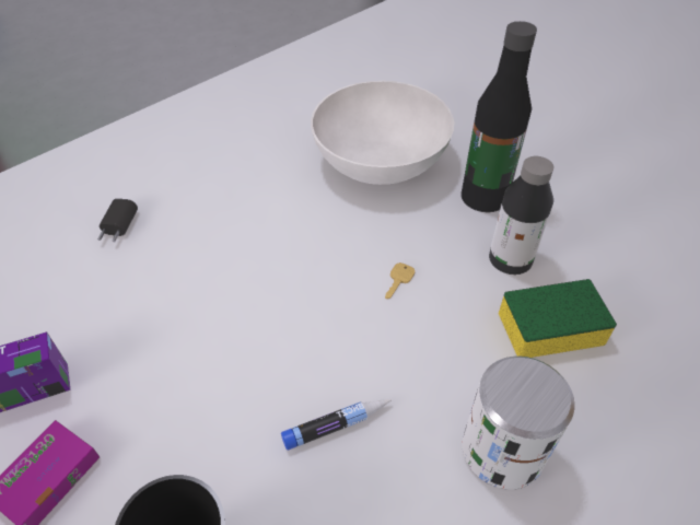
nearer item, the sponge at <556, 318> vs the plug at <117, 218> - The sponge
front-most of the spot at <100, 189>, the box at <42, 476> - The box at <42, 476>
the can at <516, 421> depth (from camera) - 0.483 m
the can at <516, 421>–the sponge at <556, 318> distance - 0.184 m
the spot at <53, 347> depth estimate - 0.601 m
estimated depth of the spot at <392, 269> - 0.724 m
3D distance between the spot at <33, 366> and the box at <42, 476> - 0.102 m
